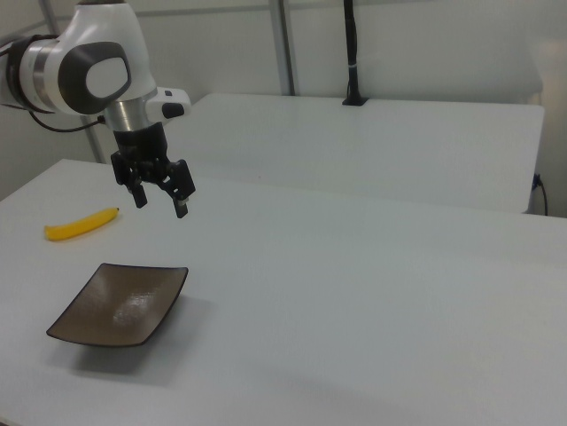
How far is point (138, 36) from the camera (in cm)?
76.0
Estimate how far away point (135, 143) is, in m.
0.82
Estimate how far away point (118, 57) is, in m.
0.72
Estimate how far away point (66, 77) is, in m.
0.67
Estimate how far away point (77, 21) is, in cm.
70.7
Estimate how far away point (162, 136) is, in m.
0.85
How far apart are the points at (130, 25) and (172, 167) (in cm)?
21.4
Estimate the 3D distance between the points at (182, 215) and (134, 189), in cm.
10.2
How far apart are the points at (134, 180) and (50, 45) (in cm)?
26.6
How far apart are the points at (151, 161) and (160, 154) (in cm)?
2.1
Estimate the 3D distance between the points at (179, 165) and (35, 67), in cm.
24.8
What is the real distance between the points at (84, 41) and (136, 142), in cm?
17.4
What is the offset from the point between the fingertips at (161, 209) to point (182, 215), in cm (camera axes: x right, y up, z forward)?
4.1, -0.9, -3.2
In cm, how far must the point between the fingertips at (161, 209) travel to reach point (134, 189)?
5.8
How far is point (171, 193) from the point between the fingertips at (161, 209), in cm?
6.9
